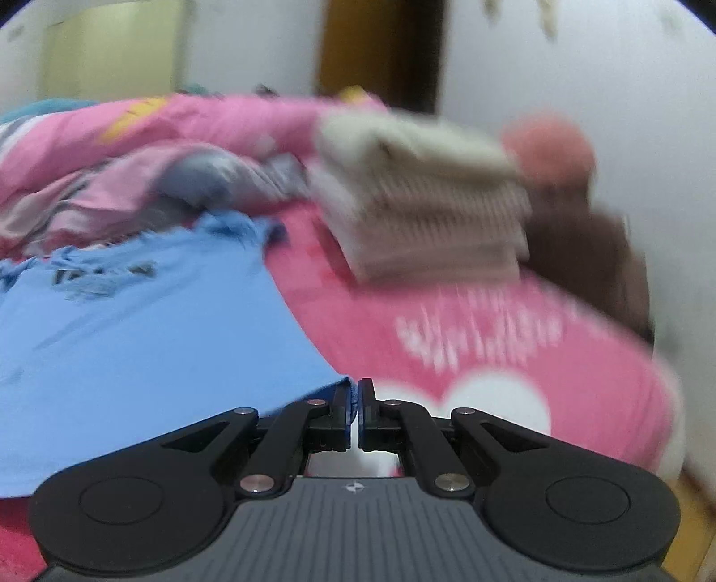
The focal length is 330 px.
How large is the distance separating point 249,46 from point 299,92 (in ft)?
1.93

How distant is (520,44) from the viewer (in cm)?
108.8

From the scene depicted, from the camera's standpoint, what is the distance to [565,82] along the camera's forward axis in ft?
3.08

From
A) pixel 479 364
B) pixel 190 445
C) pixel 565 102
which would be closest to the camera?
pixel 190 445

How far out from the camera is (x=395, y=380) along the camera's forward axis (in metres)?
0.27

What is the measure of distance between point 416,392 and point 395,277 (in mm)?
187

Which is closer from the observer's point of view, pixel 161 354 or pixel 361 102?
pixel 161 354

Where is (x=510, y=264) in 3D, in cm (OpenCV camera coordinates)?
(21.8, -5.8, 43.1)

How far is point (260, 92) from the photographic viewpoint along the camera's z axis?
7.004ft

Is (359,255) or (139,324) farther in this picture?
(359,255)

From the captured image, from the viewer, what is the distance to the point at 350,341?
31.4cm

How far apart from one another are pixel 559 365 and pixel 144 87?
2497 mm

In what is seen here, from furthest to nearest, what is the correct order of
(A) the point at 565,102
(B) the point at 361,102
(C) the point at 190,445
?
(A) the point at 565,102, (B) the point at 361,102, (C) the point at 190,445

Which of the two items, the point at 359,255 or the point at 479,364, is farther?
the point at 359,255

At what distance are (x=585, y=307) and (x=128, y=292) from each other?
71.8cm

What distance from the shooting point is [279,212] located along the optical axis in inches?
25.82

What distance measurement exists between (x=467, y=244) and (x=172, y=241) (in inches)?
16.84

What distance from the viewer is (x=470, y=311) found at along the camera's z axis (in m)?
0.38

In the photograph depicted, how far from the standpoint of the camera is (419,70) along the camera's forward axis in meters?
2.08

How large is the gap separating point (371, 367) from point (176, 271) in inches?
11.51

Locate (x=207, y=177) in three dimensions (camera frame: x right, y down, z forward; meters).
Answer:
(-0.247, -0.218, 0.496)

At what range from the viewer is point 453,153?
34.3 centimetres

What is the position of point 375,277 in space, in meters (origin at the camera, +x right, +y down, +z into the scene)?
(0.025, -0.036, 0.410)
